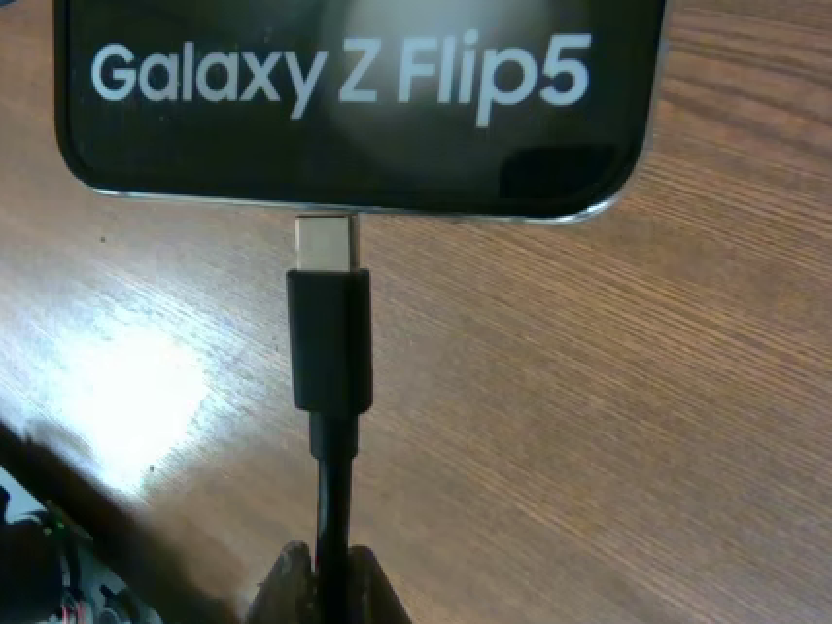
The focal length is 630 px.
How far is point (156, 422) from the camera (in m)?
0.385
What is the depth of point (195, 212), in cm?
37.0
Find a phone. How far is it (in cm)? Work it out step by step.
Pixel: (413, 104)
Endpoints: (57, 108), (650, 108)
Span in pixels = 650 - 57 = 593 px
Physical span ≈ 6.9 cm
Distance = focal length × physical span / span in pixels = 630 × 6.9 / 593 = 7.3 cm
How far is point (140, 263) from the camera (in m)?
0.391
